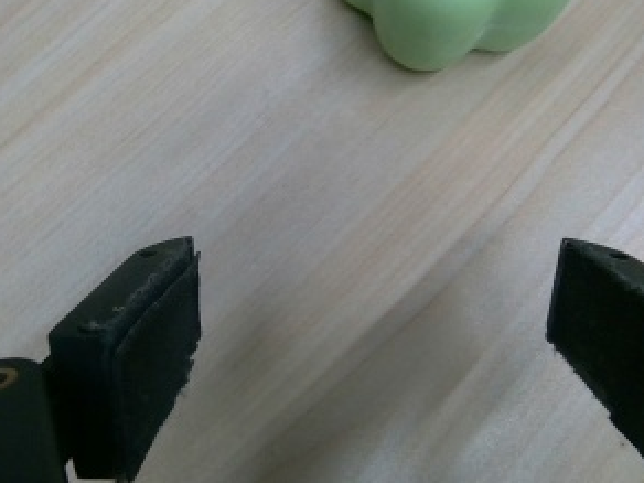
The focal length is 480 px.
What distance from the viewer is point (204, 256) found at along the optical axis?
12.8cm

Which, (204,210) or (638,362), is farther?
(204,210)

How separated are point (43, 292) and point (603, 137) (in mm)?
160

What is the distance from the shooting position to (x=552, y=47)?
0.458ft

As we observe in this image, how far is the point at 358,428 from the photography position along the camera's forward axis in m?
0.121

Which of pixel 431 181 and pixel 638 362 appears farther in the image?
pixel 431 181

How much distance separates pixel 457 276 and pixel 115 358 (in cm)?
9.0

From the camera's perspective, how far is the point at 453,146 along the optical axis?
0.134m

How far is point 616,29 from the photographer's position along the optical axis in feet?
0.464

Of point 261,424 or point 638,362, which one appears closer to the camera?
point 638,362

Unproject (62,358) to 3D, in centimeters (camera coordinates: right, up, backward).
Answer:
(-3.4, -1.6, -6.4)

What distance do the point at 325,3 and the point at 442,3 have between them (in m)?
0.047

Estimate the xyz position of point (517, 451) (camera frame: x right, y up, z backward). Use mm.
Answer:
(50, -53, -121)

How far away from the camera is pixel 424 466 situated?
0.394 ft

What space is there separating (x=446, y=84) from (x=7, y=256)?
12.9 centimetres

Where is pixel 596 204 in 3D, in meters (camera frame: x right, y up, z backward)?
(0.077, 0.011, -0.132)

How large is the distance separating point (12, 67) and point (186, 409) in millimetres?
107

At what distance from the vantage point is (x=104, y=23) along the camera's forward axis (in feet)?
0.457

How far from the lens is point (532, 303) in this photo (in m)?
0.127

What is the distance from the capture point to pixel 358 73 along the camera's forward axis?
13.7 cm

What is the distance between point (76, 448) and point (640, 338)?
0.277 feet

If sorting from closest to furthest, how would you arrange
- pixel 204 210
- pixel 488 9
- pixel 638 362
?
1. pixel 638 362
2. pixel 488 9
3. pixel 204 210

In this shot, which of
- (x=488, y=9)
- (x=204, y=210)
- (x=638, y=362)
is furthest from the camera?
(x=204, y=210)
